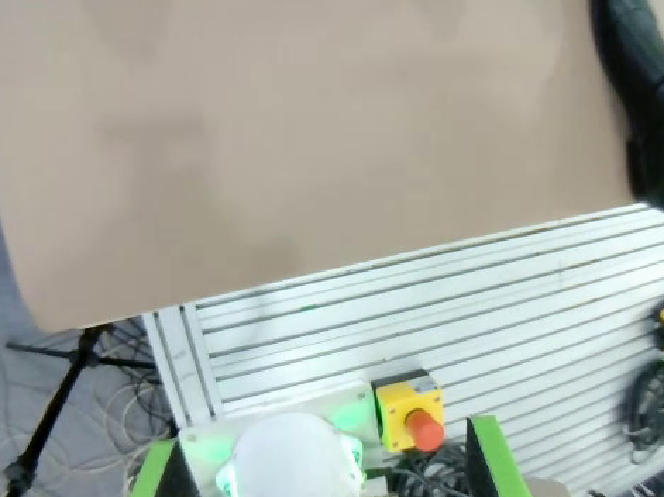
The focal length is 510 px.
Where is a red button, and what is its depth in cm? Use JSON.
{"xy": [427, 434], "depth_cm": 55.6}
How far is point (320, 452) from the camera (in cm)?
55.0
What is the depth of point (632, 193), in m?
0.478
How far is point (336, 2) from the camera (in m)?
0.362
